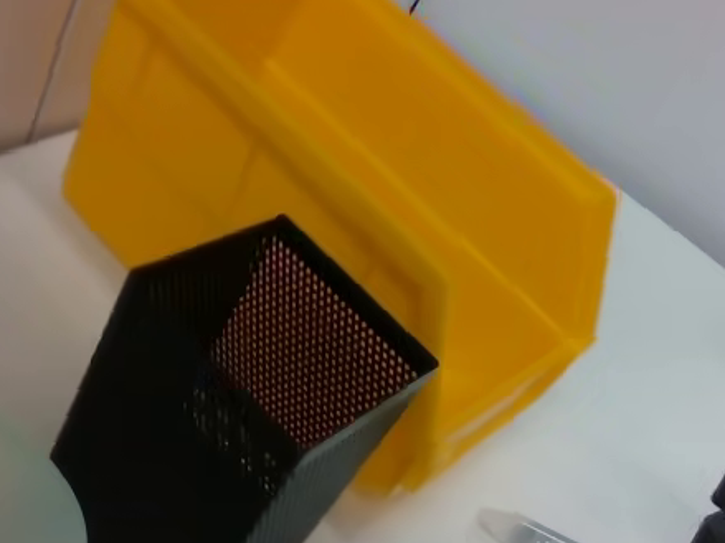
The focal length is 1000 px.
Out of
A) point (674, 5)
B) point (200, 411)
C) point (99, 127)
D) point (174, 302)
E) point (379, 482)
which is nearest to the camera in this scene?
point (200, 411)

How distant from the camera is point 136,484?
0.975ft

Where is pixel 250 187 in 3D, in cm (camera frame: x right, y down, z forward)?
(-4.2, -3.2, 37.6)

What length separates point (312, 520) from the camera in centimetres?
33.9

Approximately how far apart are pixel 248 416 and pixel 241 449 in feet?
0.036

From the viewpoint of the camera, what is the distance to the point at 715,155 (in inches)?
29.45

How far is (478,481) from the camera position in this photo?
17.71 inches

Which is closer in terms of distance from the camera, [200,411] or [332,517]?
[200,411]

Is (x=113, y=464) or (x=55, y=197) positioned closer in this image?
(x=113, y=464)

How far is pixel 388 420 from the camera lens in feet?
1.008

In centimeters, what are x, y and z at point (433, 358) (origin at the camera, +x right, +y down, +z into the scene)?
(2.2, 2.7, 30.7)

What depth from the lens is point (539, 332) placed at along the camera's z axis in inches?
17.91

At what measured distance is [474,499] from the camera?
1.442 feet

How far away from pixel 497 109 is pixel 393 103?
5.1 cm

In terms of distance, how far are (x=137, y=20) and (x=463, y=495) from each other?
23.9cm

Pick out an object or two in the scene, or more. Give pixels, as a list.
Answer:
- bin (352, 164)

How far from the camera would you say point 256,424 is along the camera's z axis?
0.261 metres

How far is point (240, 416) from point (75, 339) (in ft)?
0.513
